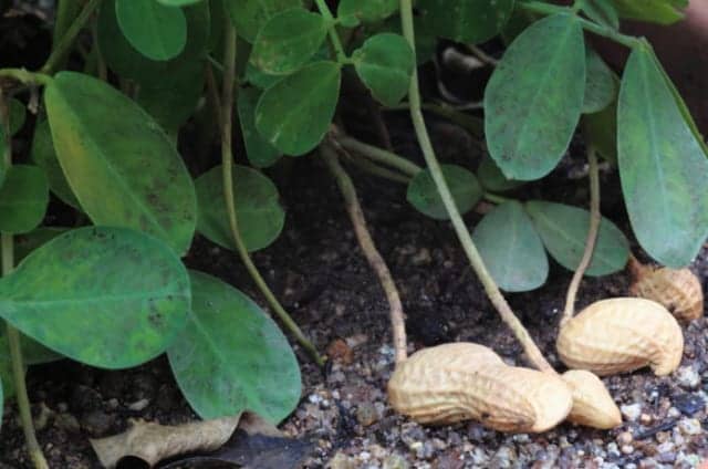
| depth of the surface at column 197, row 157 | 40 cm |
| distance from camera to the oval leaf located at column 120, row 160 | 32 cm |
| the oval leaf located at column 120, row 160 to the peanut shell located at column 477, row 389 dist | 9 cm |
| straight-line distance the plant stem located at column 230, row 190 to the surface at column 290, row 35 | 4 cm |
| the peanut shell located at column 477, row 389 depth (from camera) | 33 cm |
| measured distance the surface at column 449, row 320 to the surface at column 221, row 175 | 7 cm |
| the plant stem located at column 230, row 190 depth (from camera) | 35 cm |
